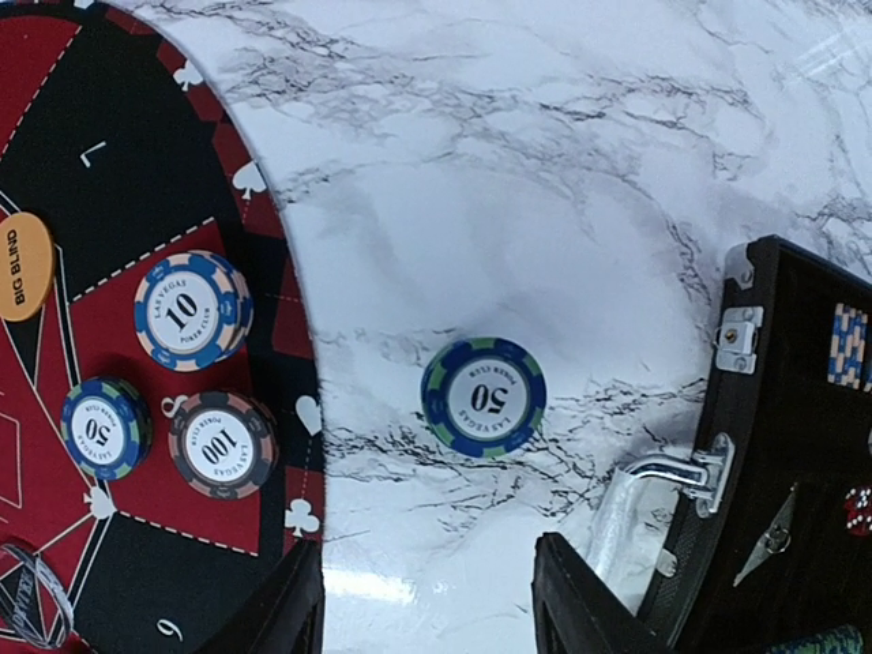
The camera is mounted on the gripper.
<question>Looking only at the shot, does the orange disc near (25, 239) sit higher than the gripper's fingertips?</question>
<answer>Yes.</answer>
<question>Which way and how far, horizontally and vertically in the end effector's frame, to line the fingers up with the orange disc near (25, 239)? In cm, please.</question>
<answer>It's 17.8cm left and 5.4cm up in the gripper's frame.</answer>
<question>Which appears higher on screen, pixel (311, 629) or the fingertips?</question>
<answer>The fingertips are higher in the image.</answer>
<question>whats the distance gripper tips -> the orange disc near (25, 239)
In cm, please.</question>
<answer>My estimate: 20.9cm.</answer>
